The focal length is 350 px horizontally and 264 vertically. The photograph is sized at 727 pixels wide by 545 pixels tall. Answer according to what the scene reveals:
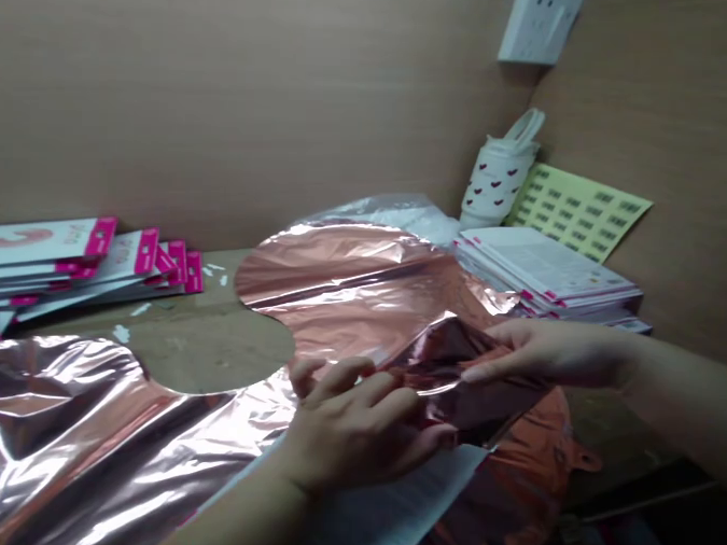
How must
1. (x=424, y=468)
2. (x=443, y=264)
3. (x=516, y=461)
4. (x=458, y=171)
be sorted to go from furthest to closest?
(x=458, y=171), (x=443, y=264), (x=516, y=461), (x=424, y=468)

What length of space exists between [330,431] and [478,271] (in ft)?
1.357

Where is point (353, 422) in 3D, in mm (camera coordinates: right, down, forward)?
(-6, 121, 194)

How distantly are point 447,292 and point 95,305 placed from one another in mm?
473

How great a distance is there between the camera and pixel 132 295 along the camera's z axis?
1.488 ft

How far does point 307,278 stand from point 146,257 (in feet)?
0.675

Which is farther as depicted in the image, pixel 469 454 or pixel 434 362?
pixel 434 362

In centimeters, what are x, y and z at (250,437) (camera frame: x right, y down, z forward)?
(-10.1, 19.6, 28.6)

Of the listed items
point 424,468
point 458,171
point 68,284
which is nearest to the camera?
point 424,468

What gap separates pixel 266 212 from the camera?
617 millimetres

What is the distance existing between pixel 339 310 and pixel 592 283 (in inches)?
13.47

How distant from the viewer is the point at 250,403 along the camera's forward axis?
31.9cm

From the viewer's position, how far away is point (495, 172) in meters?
0.576

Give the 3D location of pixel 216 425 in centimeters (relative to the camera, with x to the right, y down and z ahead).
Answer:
(-13.4, 18.5, 29.5)

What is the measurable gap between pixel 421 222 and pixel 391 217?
51 mm

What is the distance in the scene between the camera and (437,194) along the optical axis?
666mm

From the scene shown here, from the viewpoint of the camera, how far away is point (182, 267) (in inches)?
19.74

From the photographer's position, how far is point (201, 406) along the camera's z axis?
0.312 m

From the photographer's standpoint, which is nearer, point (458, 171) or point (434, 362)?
point (434, 362)

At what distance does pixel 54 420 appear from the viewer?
28.7 centimetres

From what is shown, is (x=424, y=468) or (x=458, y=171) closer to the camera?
(x=424, y=468)

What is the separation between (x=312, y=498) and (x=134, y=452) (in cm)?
18.1

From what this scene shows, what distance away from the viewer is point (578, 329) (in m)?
0.222
